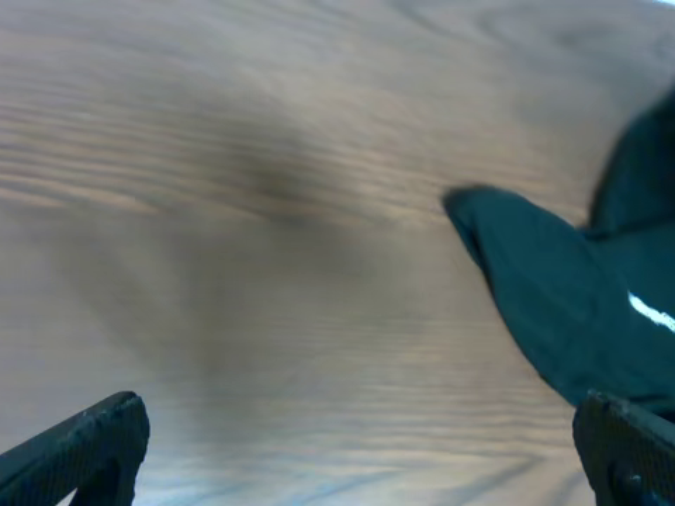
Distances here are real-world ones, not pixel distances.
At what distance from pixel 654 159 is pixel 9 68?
23.22 inches

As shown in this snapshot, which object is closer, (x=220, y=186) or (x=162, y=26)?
(x=220, y=186)

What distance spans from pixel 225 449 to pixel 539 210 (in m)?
0.319

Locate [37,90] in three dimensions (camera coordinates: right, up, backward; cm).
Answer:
(-21.9, 11.9, -34.5)

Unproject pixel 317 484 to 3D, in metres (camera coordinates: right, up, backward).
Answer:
(-0.013, -0.149, -0.295)

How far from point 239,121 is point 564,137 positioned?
31.5 cm

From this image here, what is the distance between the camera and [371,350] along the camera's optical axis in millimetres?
331

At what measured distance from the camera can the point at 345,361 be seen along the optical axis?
0.324 m

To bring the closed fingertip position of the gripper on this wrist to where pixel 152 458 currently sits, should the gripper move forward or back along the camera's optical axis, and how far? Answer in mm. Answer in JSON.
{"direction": "forward", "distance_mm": 186}

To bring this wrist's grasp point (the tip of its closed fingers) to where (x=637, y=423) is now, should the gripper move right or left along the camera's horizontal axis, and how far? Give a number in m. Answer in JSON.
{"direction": "right", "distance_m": 0.046}

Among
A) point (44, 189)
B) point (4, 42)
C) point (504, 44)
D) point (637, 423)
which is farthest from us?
point (504, 44)

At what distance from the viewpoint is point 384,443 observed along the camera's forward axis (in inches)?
12.25

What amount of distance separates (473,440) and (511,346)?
80 mm

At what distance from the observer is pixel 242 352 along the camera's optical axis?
12.30 inches

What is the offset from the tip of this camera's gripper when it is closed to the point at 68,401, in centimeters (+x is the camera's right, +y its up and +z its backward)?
(-16.6, -5.5, -18.7)

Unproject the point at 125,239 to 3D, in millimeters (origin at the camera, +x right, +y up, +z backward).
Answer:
(-145, 9, -321)

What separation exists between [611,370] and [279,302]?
0.917ft

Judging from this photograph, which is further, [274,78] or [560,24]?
[560,24]

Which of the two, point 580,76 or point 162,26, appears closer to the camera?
point 162,26

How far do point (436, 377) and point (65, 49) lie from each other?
0.377m

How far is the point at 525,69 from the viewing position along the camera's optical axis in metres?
0.464

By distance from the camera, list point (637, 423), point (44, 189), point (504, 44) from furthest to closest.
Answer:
point (504, 44) > point (44, 189) > point (637, 423)

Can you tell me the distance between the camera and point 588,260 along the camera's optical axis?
0.397 metres

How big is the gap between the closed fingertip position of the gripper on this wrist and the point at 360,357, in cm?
23.7

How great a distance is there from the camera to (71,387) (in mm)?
285

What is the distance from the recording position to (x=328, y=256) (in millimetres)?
349

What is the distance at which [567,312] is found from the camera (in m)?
0.376
